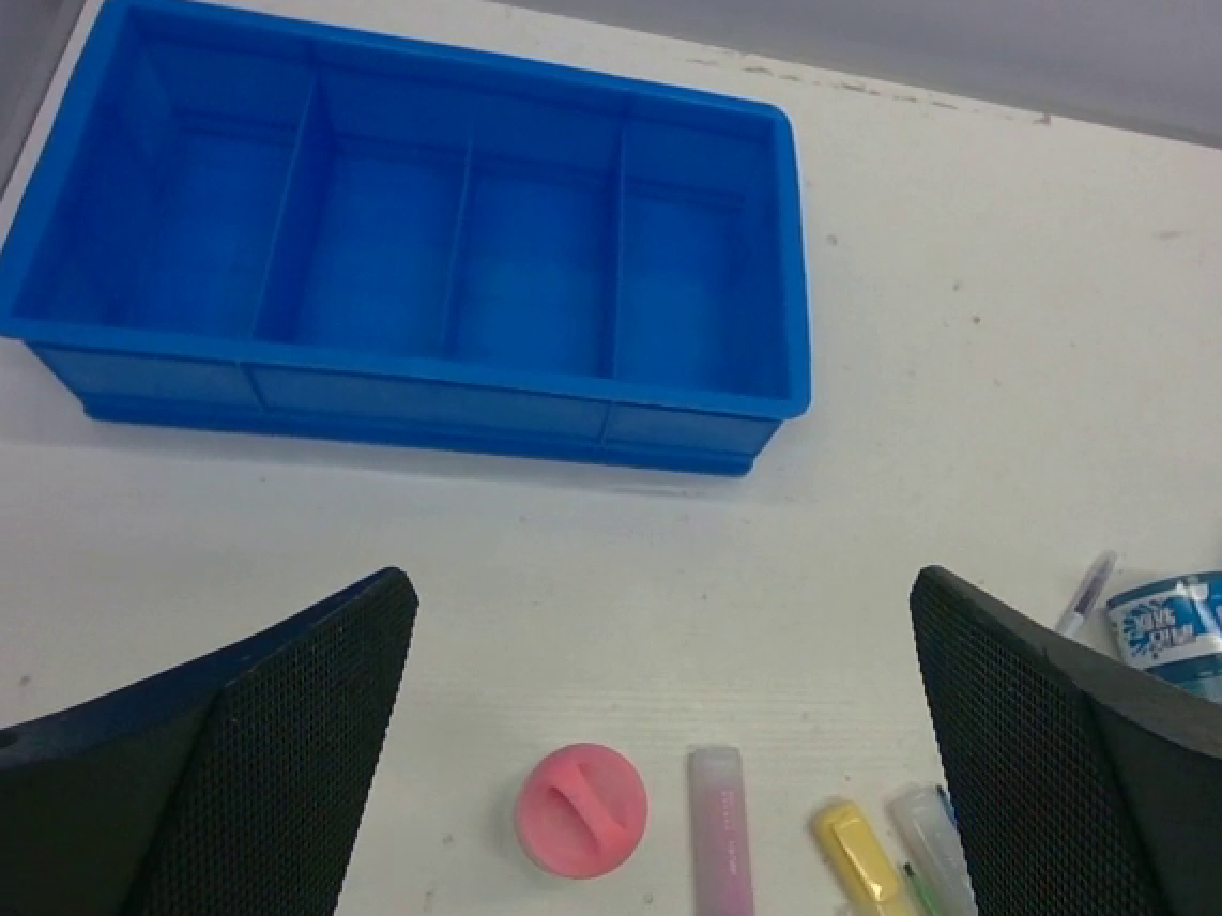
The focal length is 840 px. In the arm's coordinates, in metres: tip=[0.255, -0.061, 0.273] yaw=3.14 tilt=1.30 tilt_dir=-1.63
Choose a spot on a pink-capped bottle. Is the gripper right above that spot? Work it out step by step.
Pink-capped bottle: pixel (583, 810)
Spot straight below the gripper: (581, 746)
Gap right in the picture ≈ 0.001 m
Gap up in the picture ≈ -0.020 m
Picture right, in the arm's axes = (cos(yaw), sin(yaw)) = (cos(3.14), sin(3.14)) = (-1.000, 0.002)
Picture up, in the arm's axes = (-sin(yaw), cos(yaw)) = (-0.002, -1.000)
Move = gap right · picture right + gap up · picture up = 0.001 · (-1.000, 0.002) + (-0.020) · (-0.002, -1.000) = (-0.001, 0.020) m
New position = tip + move = (0.255, -0.061) + (-0.001, 0.020) = (0.254, -0.041) m
Length of the move = √((-0.001)² + 0.020²) = 0.02002 m
Lined up (within 0.02 m)? 0.02002 ≥ 0.02, so no
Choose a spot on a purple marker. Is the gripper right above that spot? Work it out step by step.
Purple marker: pixel (726, 878)
Spot straight below the gripper: (581, 746)
Gap right in the picture ≈ 0.077 m
Gap up in the picture ≈ -0.038 m
Picture right, in the arm's axes = (cos(yaw), sin(yaw)) = (cos(3.14), sin(3.14)) = (-1.000, 0.002)
Picture up, in the arm's axes = (-sin(yaw), cos(yaw)) = (-0.002, -1.000)
Move = gap right · picture right + gap up · picture up = 0.077 · (-1.000, 0.002) + (-0.038) · (-0.002, -1.000) = (-0.077, 0.038) m
New position = tip + move = (0.255, -0.061) + (-0.077, 0.038) = (0.178, -0.023) m
Length of the move = √((-0.077)² + 0.038²) = 0.086 m
Lined up (within 0.02 m)? 0.086 ≥ 0.02, so no
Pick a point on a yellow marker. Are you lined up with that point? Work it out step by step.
Yellow marker: pixel (878, 891)
Spot straight below the gripper: (581, 746)
Gap right in the picture ≈ 0.148 m
Gap up in the picture ≈ -0.044 m
Picture right, in the arm's axes = (cos(yaw), sin(yaw)) = (cos(3.14), sin(3.14)) = (-1.000, 0.002)
Picture up, in the arm's axes = (-sin(yaw), cos(yaw)) = (-0.002, -1.000)
Move = gap right · picture right + gap up · picture up = 0.148 · (-1.000, 0.002) + (-0.044) · (-0.002, -1.000) = (-0.148, 0.044) m
New position = tip + move = (0.255, -0.061) + (-0.148, 0.044) = (0.107, -0.017) m
Length of the move = √((-0.148)² + 0.044²) = 0.154 m
Lined up (within 0.02 m)? 0.154 ≥ 0.02, so no
